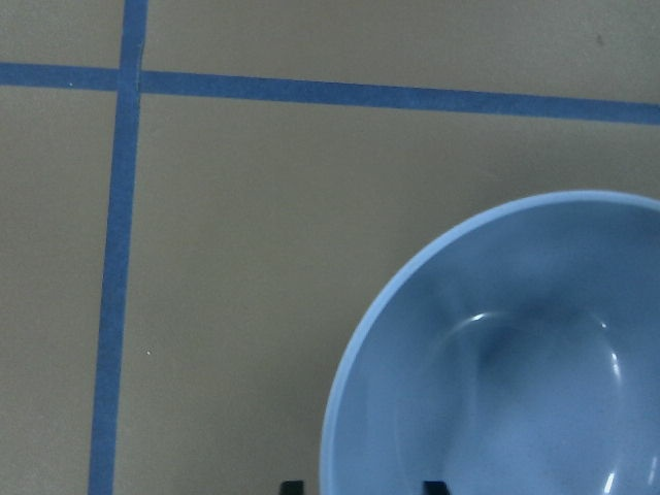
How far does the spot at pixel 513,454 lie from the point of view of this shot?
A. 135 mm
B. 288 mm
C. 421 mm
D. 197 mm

D

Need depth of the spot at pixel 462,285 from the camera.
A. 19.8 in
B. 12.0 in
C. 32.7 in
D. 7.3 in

D

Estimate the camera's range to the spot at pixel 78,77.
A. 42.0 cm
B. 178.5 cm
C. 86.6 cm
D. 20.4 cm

D

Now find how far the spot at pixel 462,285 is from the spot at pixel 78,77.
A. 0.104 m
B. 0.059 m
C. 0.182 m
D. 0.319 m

C

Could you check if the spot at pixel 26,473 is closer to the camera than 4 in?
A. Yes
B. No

B

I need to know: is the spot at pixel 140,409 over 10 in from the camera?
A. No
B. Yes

A

